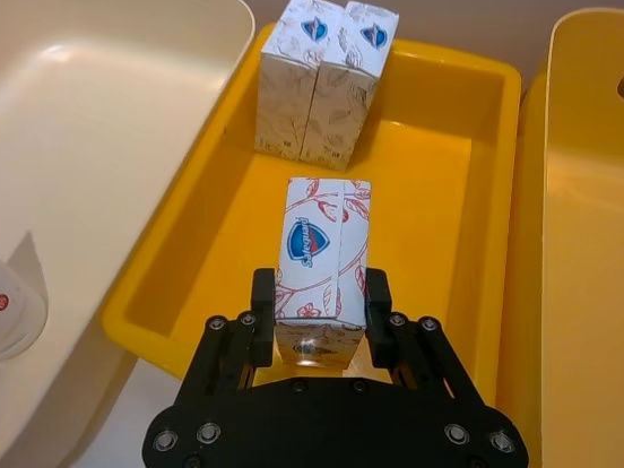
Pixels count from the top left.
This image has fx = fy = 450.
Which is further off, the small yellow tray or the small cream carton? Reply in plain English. Farther: the small yellow tray
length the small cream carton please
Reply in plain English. About 7.8 centimetres.
